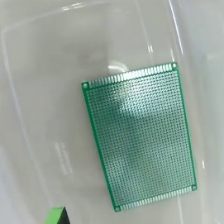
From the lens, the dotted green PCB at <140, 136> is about 0.254 m away.
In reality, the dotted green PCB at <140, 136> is 0.080 m wide.
